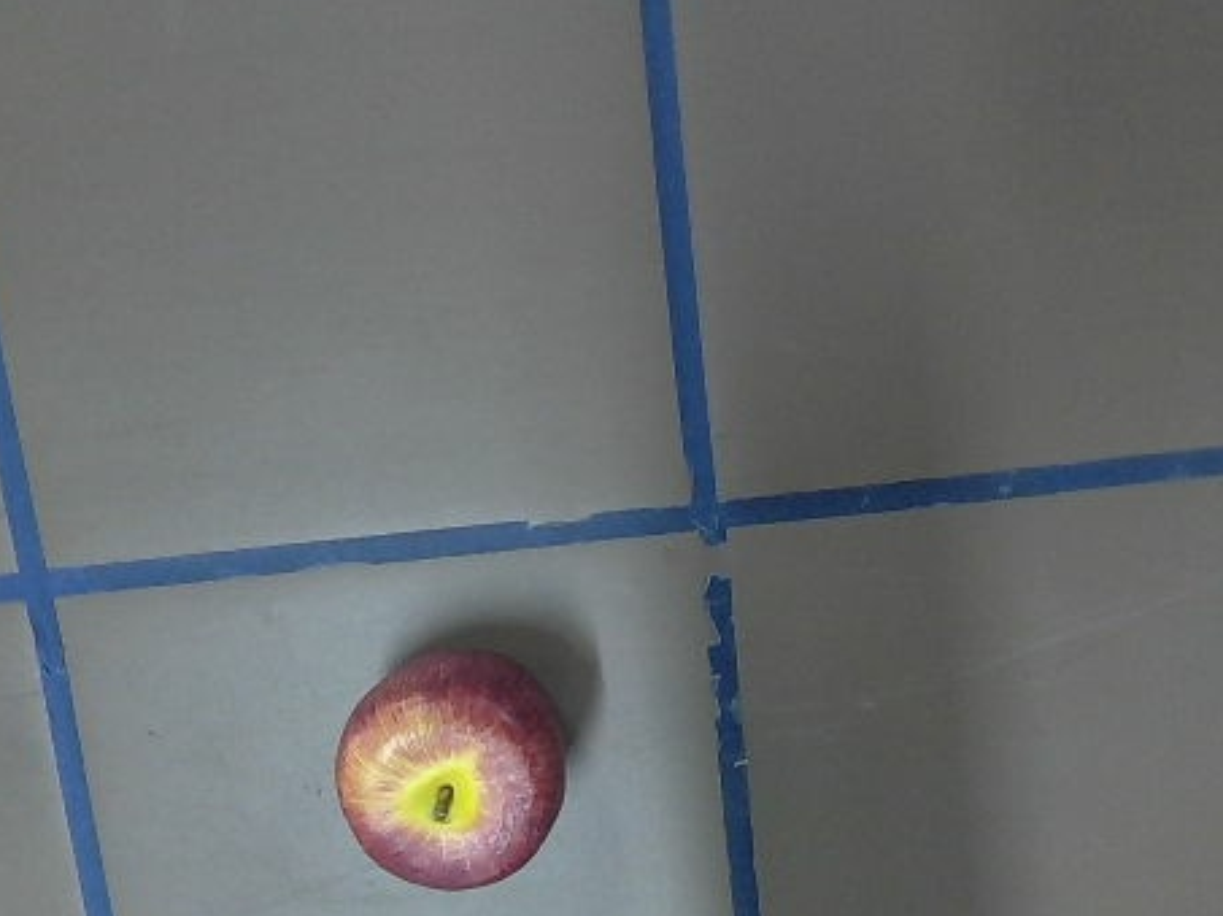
the apple near <452, 747> broader than 160 millimetres
(Y/N) Answer: N
